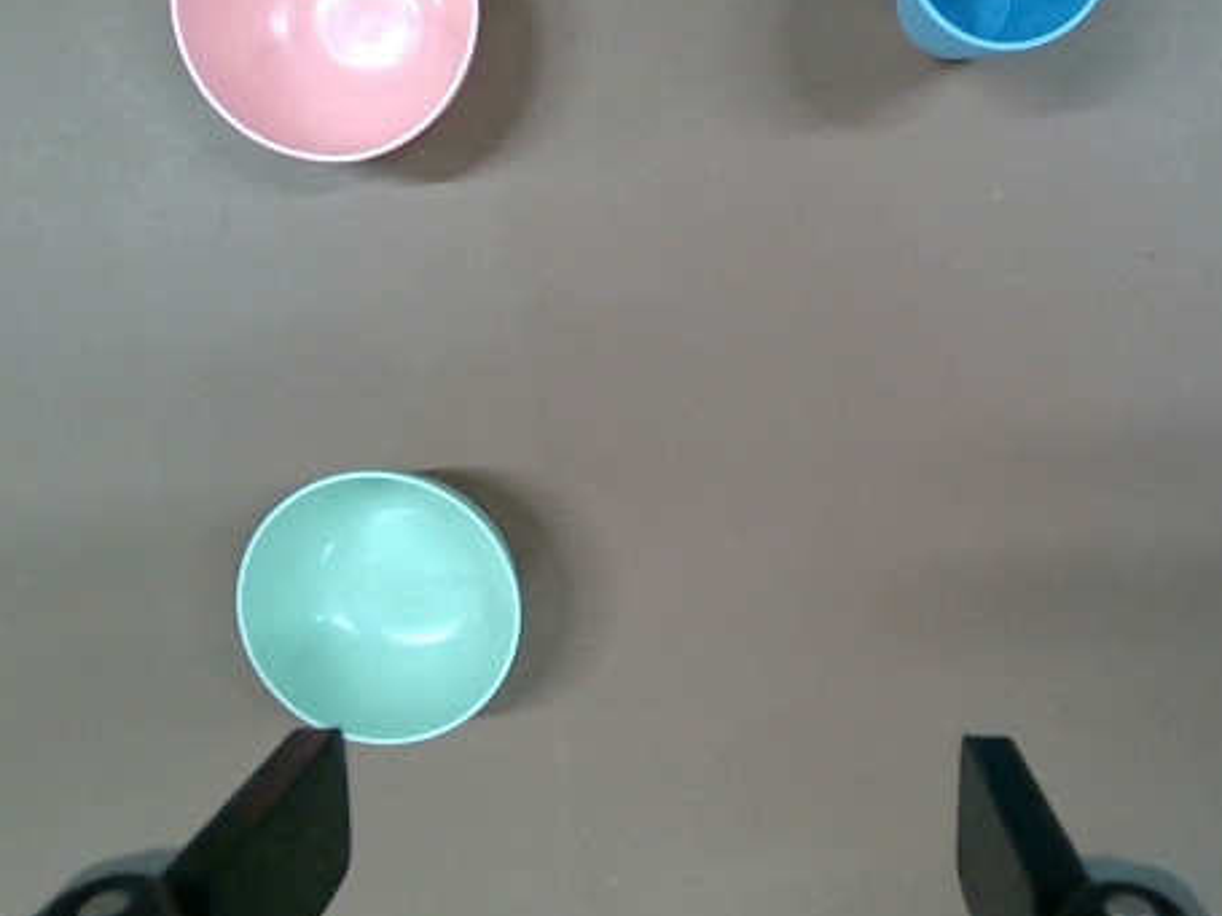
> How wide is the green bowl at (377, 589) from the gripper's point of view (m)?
0.134 meters
